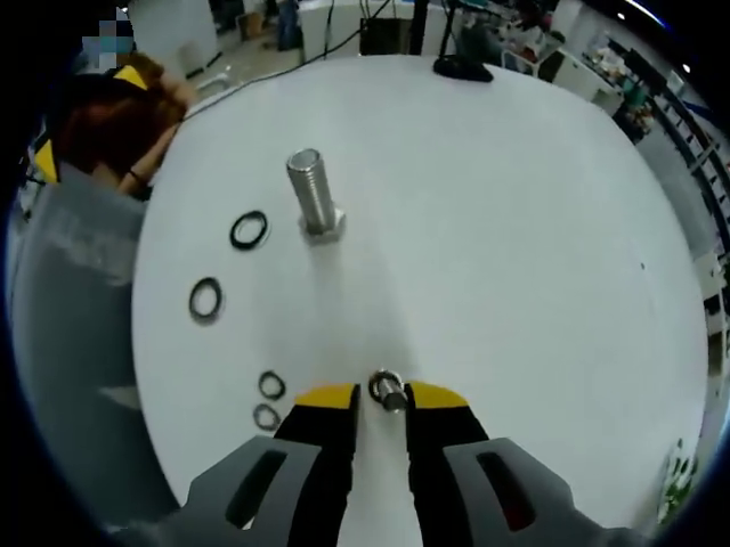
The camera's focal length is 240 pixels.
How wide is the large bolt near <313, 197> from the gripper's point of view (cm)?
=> 2cm, roughly.
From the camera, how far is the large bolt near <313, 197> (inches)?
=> Estimated at 5in.
